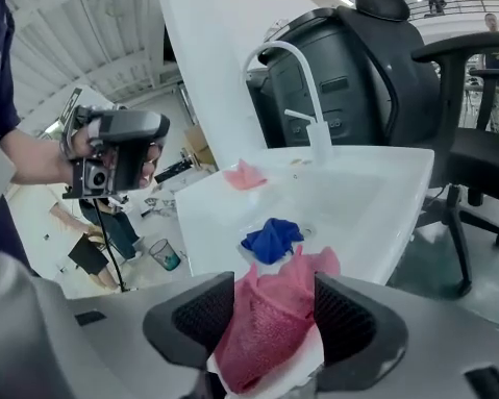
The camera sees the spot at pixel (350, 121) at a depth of 513 mm.
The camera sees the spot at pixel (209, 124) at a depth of 666 mm.
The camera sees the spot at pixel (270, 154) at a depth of 665 mm.
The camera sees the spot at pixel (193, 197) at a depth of 592 mm.
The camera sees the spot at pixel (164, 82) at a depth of 2759 mm.
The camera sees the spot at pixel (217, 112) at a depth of 653 mm.
